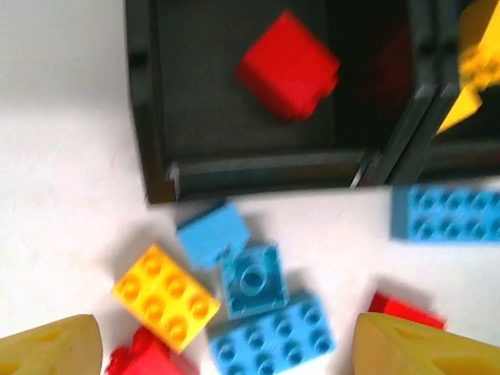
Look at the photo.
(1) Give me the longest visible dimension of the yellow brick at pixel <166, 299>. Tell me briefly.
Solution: It's 4.7 cm long.
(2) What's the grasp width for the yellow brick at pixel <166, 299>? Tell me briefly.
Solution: That'd be about 3.2 cm.
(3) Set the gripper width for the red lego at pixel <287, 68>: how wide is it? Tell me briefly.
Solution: It measures about 4.2 cm.
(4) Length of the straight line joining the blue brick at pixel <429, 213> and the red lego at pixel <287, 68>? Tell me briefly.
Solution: Best guess: 11.4 cm.
